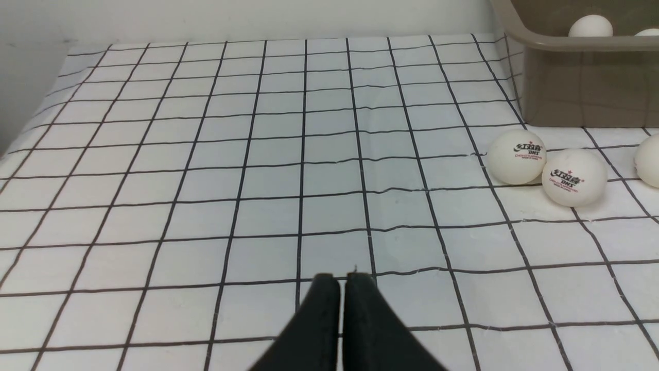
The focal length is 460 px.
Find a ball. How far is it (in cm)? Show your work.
Pixel: (518, 152)
Endpoints: (487, 156), (545, 156)
Size in the image = 545 − 487 = 58 px
Physical size ≈ 4.0 cm
Depth = focal length × physical size / size in the image = 460 × 4.0 / 58 = 31.7 cm
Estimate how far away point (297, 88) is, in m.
0.464
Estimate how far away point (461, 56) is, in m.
0.500
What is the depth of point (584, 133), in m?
0.388
